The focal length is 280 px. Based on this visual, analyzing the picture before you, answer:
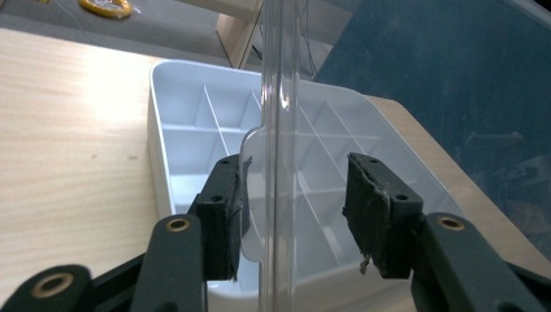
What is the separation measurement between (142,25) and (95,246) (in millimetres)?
1706

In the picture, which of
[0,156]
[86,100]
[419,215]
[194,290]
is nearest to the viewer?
[194,290]

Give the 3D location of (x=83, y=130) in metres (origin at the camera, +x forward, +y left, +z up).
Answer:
(0.283, 0.194, 0.026)

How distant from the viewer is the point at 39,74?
309mm

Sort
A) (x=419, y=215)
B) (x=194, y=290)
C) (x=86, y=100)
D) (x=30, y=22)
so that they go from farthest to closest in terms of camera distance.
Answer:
(x=30, y=22), (x=86, y=100), (x=419, y=215), (x=194, y=290)

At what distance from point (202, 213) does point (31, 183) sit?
0.788 ft

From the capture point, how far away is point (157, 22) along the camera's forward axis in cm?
168.3

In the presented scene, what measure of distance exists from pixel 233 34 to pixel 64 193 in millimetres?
1661

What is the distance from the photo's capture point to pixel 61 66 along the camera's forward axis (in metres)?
0.330

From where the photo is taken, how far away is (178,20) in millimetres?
1812

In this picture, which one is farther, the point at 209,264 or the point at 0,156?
the point at 0,156

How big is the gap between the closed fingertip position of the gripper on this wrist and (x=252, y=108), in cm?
25.1

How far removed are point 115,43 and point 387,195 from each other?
1623mm

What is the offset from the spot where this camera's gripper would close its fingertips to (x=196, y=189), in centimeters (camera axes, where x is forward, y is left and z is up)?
(17.4, 9.0, -2.6)

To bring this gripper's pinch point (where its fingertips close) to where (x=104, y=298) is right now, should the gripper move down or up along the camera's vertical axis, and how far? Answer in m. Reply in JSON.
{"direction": "down", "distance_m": 0.022}

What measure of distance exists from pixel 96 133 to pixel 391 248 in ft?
1.006

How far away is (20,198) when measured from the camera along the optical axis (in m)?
0.219

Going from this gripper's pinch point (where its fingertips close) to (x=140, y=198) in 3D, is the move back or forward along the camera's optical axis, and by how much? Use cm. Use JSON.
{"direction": "forward", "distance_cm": 14.6}

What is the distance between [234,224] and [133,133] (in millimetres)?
274

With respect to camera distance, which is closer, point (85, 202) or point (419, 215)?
point (419, 215)

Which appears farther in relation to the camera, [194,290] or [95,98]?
[95,98]

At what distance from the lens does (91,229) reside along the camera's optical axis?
8.82 inches

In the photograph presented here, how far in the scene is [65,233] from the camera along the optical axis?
21.5 cm

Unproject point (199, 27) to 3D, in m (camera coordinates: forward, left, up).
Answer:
(1.853, 0.503, 0.847)

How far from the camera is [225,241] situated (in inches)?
2.84

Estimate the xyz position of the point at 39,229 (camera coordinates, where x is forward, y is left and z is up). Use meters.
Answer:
(0.210, 0.177, -0.055)

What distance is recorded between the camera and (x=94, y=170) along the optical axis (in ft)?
0.849
